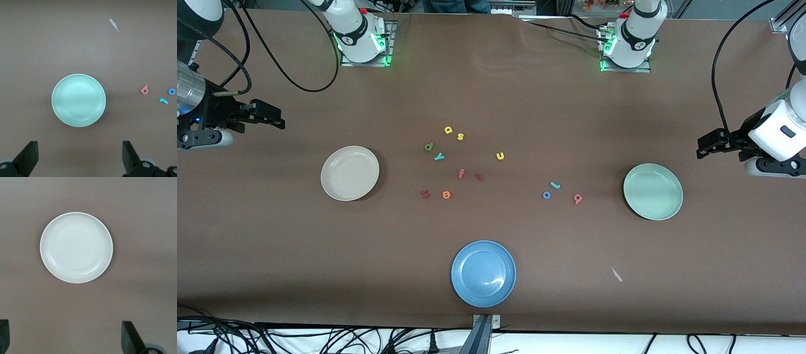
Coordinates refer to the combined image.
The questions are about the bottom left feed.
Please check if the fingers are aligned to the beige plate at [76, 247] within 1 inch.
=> No.
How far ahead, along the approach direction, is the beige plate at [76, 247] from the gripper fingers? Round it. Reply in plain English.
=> The beige plate at [76, 247] lies ahead of the gripper tips, along the gripper axis, by 38 centimetres.
